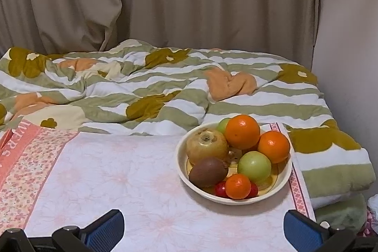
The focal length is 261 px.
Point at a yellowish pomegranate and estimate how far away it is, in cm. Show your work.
Location: (207, 145)
Endpoints: (185, 149), (227, 143)
Span in the image = sqrt((227 - 185)**2 + (149 - 143)**2) = 42 px
True span ~ 7.0 cm
Depth = focal length * true span / span in the image = 261 * 7.0 / 42 = 43.5 cm
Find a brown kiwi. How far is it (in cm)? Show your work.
Location: (207, 172)
Endpoints: (192, 183), (223, 161)
Span in the image = sqrt((223 - 192)**2 + (183 - 161)**2) = 38 px
True span ~ 6.0 cm
Depth = focal length * true span / span in the image = 261 * 6.0 / 38 = 41.2 cm
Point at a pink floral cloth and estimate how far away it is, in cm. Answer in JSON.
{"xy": [143, 195], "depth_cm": 41.9}
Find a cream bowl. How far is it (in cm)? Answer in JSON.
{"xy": [278, 186], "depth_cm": 38.9}
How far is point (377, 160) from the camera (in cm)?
81.7
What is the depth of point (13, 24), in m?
1.209
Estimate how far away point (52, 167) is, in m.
0.463
